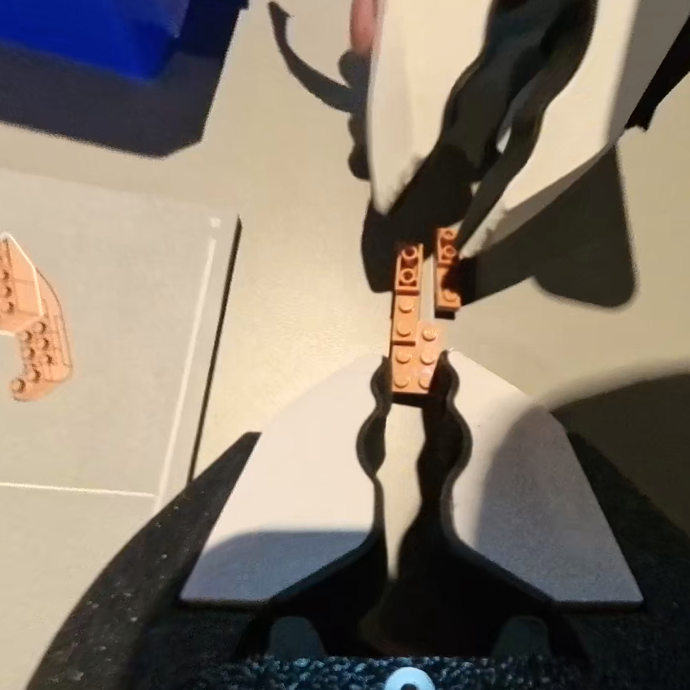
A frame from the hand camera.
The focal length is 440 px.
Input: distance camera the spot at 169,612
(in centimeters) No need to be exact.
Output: 6
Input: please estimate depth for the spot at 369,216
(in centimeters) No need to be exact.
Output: 17
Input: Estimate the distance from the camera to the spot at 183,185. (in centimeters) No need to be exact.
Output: 17
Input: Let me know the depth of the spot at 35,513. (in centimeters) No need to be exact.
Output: 13
